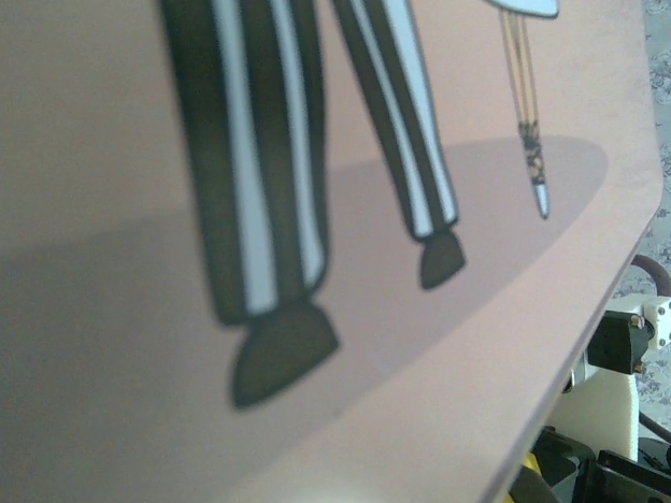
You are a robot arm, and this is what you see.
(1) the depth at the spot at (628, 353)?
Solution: 157 millimeters
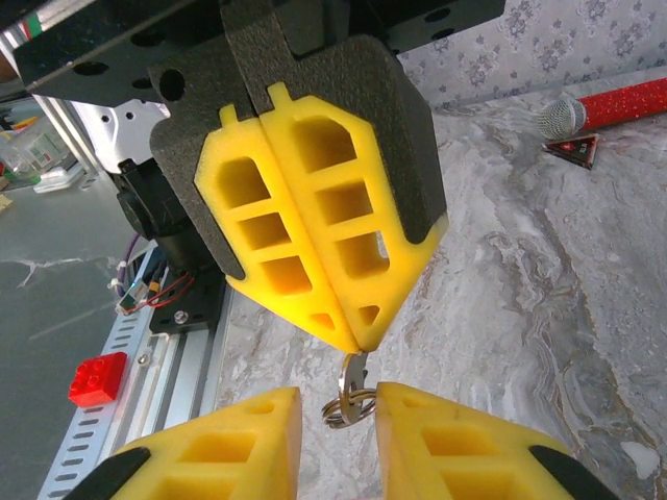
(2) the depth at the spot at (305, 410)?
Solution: 316 millimeters
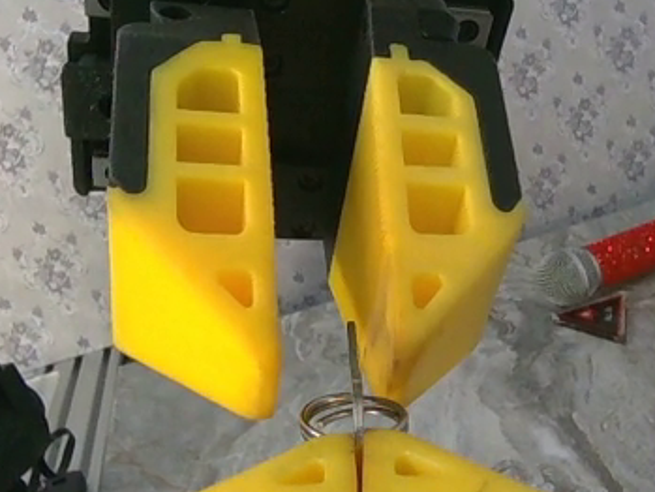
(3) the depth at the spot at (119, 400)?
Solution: 678 millimeters
